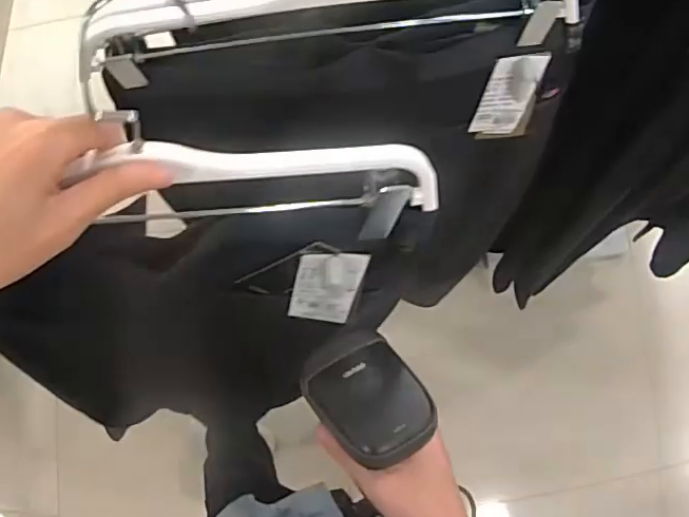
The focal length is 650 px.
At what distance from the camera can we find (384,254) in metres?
0.453

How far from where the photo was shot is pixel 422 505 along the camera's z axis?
0.412 meters

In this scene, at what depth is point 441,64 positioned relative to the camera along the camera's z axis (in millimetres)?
471

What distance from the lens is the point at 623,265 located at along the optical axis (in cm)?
163.8

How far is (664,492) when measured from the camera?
155.0 centimetres

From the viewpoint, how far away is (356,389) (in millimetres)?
425

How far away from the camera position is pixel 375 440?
409 mm
